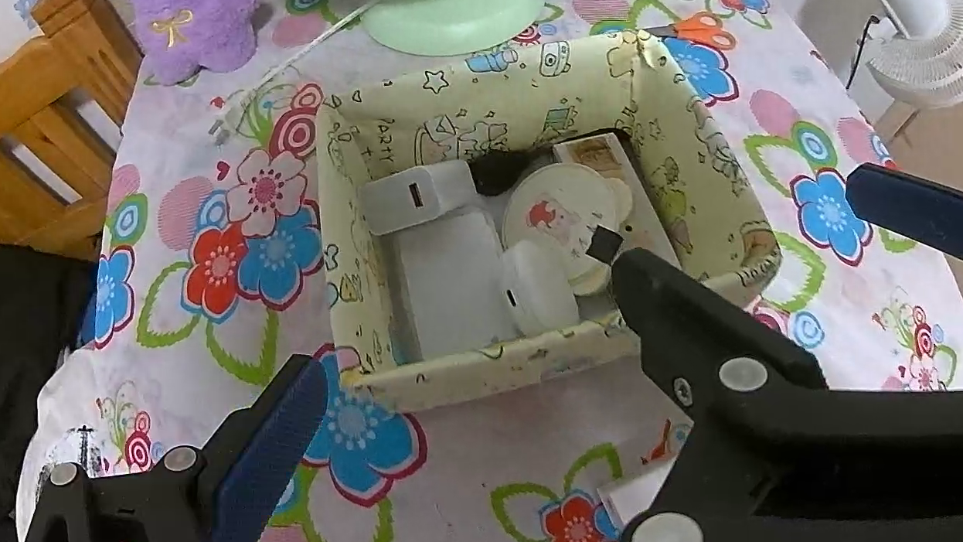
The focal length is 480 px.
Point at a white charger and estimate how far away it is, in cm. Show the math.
Position in the image: (412, 197)
Edges: (408, 168), (426, 222)
Apparent size = √((426 - 408)² + (222 - 168)²) = 57 px
True size ≈ 2.9 cm
Distance = focal length × true size / apparent size = 480 × 2.9 / 57 = 24.4 cm
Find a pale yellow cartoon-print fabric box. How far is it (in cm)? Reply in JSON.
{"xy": [545, 96], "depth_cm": 26.9}
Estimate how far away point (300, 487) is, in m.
0.228
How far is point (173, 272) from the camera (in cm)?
28.6
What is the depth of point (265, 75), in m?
0.370
